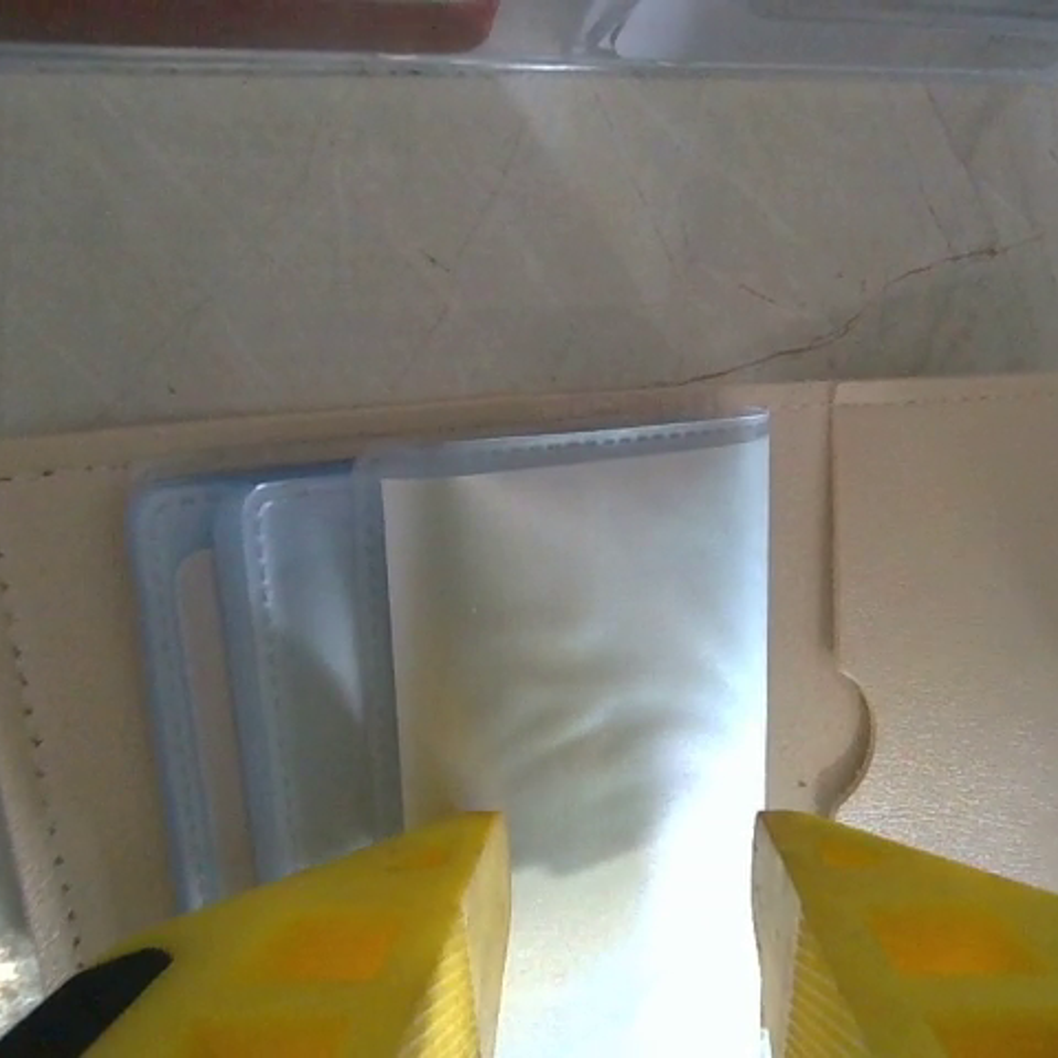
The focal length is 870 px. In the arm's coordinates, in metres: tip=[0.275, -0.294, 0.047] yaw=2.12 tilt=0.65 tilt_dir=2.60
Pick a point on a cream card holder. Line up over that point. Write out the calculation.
Cream card holder: pixel (966, 527)
Going straight down, the gripper lands at: (561, 806)
Error right in the image: about 0.064 m
Error up in the image: about 0.029 m
Image right, in the arm's axes = (cos(yaw), sin(yaw)) = (cos(2.12), sin(2.12)) = (-0.522, 0.853)
Image up, in the arm's axes = (-sin(yaw), cos(yaw)) = (-0.853, -0.522)
Move = error right * image right + error up * image up = 0.064 * (-0.522, 0.853) + 0.029 * (-0.853, -0.522) = (-0.058, 0.039) m
Target = tip + move = (0.275, -0.294) + (-0.058, 0.039) = (0.217, -0.255) m
Length of the move = sqrt((-0.058)^2 + 0.039^2) = 0.070 m
Lined up to begin with (within 0.02 m)? 0.070 >= 0.02, so no
